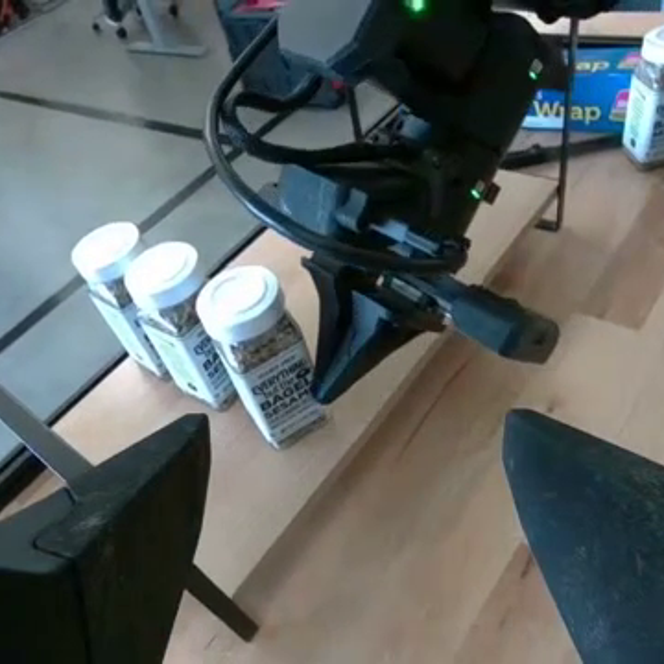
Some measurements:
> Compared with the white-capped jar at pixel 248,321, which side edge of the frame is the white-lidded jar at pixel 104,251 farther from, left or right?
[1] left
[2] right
2
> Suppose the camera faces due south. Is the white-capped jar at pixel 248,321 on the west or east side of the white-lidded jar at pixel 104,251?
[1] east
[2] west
2
